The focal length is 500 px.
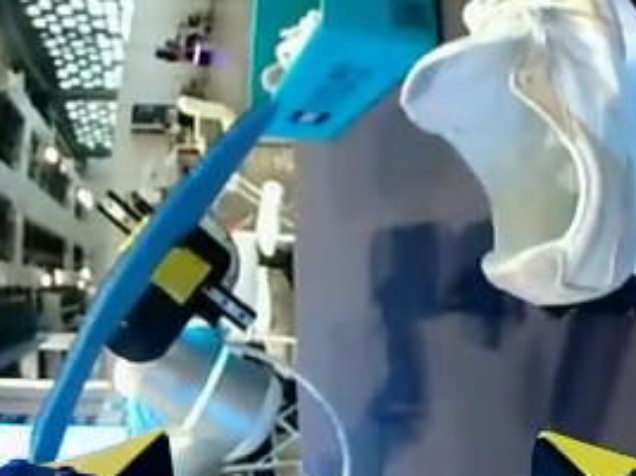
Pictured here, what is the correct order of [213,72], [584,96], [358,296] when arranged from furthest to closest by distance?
[213,72], [358,296], [584,96]

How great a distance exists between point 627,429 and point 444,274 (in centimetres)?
26.8

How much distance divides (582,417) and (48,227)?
7.992m

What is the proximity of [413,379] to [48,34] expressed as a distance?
8141mm

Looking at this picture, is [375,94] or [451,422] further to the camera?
[375,94]

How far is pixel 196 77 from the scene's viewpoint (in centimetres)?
684.8

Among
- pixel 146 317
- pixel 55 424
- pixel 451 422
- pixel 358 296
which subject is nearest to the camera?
pixel 55 424

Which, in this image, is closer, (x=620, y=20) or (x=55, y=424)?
(x=55, y=424)

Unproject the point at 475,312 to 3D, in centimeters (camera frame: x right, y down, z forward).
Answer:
(15.0, 7.2, 46.0)

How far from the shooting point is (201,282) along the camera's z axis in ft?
1.002

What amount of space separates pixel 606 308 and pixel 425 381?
10.79 inches

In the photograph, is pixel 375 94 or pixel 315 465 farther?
pixel 315 465

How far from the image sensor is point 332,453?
2.692 feet

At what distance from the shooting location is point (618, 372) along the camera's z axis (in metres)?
0.293

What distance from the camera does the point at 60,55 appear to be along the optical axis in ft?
22.277

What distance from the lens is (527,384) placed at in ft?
1.258

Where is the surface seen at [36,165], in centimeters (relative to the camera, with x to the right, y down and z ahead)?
(-440.2, -116.2, 690.8)

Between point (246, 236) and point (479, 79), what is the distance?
1779 mm

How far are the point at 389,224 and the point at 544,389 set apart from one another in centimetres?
32.4

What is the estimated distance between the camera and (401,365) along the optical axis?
600 mm

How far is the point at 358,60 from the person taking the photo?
21.96 inches

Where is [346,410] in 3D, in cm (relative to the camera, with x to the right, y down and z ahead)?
(4.4, 27.6, 76.8)

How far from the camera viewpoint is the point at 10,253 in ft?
21.907
